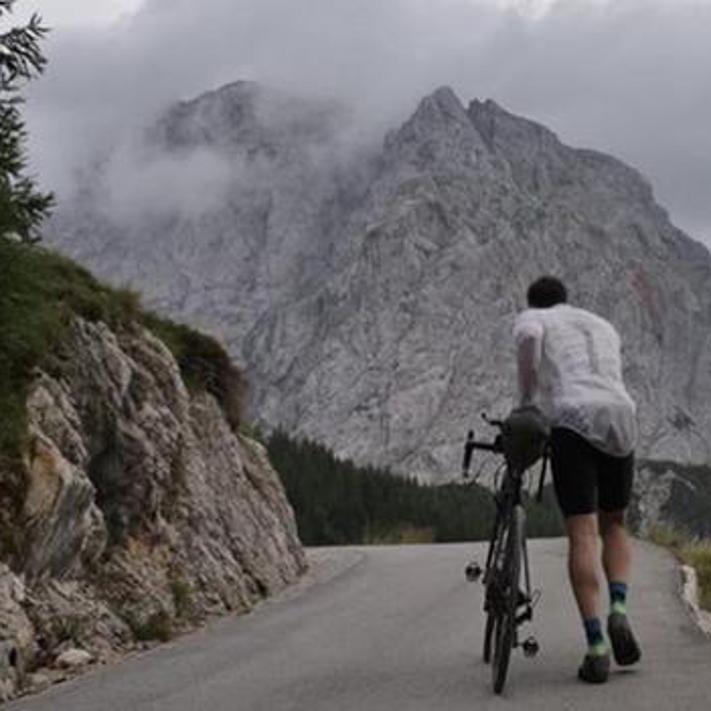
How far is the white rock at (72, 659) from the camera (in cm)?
808.6
